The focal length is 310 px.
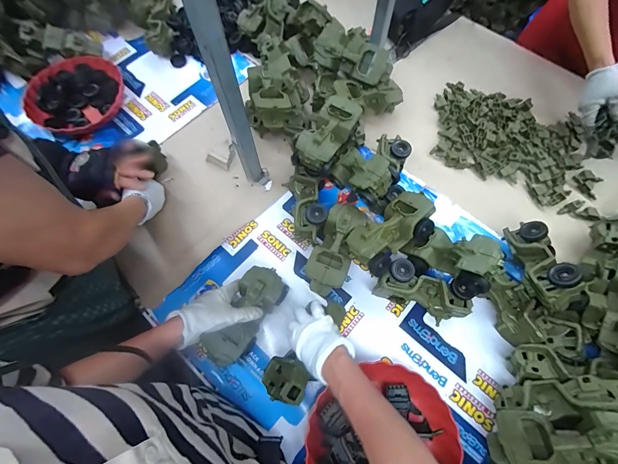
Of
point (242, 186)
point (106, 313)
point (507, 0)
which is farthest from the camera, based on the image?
point (507, 0)

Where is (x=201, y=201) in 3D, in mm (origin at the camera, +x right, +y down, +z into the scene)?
(-254, -72, 736)

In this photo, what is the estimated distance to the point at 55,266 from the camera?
36.1 centimetres

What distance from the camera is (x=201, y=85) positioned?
0.853m

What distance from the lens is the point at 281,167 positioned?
2.466ft

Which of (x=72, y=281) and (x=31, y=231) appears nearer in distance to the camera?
(x=31, y=231)

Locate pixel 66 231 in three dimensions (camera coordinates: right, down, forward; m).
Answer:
(-0.268, 0.000, 0.346)

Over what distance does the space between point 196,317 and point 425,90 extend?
2.547 feet

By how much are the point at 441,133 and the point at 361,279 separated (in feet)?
1.403

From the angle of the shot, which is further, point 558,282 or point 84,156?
point 84,156

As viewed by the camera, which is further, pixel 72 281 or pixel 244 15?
pixel 244 15

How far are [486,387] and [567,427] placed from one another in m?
0.123

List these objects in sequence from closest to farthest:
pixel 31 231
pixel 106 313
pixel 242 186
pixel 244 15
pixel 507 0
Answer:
pixel 31 231, pixel 106 313, pixel 242 186, pixel 244 15, pixel 507 0

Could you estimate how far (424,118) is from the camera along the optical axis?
0.801m

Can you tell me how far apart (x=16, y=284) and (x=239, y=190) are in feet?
1.424

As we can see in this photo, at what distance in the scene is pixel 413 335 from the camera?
60.6 centimetres

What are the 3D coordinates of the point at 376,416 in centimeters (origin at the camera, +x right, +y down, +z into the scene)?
(7.6, 20.9, 35.4)

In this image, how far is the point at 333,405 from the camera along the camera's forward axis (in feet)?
1.740

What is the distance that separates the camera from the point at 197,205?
731 millimetres

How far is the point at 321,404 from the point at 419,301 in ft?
0.841

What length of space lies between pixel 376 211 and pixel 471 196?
0.243 m

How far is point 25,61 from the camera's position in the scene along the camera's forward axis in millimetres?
807

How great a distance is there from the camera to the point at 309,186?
0.670 metres
